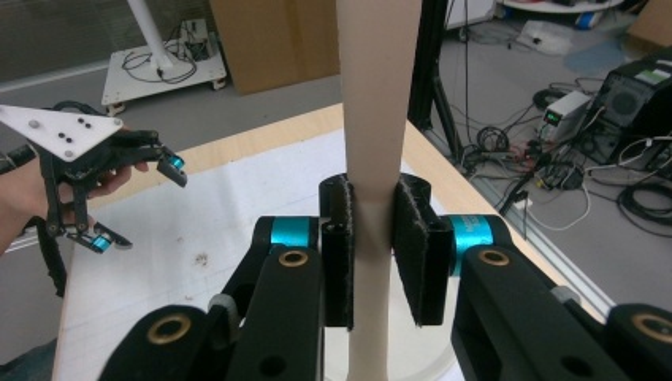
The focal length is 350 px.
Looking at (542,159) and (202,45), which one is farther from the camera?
(202,45)

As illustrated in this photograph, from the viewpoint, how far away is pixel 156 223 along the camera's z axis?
0.511 metres

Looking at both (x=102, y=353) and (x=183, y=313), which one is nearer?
(x=183, y=313)

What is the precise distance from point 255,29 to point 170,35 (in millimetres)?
941

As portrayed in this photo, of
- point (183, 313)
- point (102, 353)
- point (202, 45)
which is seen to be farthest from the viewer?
point (202, 45)

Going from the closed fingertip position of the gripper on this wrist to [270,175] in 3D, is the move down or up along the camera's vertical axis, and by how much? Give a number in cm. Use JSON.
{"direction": "up", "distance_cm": 3.0}

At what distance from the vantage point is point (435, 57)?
1.303 m

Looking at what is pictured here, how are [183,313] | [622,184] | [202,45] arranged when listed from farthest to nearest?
1. [202,45]
2. [622,184]
3. [183,313]

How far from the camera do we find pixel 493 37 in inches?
93.46

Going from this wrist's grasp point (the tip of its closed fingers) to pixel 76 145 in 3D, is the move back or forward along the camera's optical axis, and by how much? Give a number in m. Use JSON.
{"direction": "forward", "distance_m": 0.207}

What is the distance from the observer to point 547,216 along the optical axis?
130.4 cm

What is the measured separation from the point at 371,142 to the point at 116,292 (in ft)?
1.558

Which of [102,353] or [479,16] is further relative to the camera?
[479,16]

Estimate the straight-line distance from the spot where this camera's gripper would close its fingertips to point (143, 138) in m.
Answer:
0.365

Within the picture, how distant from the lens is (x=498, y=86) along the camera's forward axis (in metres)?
1.953

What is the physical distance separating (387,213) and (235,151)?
0.575 m

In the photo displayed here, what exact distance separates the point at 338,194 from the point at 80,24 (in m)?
2.899

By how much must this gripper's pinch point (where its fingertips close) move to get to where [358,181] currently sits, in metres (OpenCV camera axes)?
(-0.003, -0.009, -0.019)

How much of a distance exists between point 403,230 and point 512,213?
1.397 meters

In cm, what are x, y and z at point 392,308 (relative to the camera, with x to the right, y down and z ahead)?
(6.3, 13.3, 38.7)

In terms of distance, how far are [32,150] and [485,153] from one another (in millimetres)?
1525

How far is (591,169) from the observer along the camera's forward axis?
1428 mm

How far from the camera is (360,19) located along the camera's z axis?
0.229ft

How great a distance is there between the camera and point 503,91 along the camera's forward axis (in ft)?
6.286

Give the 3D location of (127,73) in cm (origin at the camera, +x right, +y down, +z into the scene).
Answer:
(-128.2, -71.4, 210.5)

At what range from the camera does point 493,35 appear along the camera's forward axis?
2386mm

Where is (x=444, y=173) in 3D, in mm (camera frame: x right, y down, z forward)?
(175, -26, 555)
